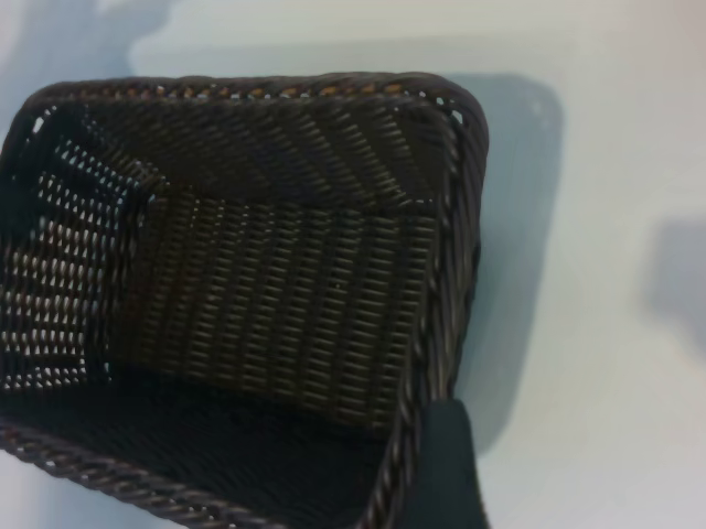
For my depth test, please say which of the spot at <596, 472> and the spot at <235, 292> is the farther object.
The spot at <235, 292>.

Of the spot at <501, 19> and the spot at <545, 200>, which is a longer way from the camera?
The spot at <501, 19>.

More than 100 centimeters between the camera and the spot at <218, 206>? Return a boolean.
False

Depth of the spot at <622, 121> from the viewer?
Around 32.9 centimeters.

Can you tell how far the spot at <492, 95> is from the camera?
Around 36.9 centimeters.

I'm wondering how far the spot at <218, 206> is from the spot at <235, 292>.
Around 6.8 centimeters.

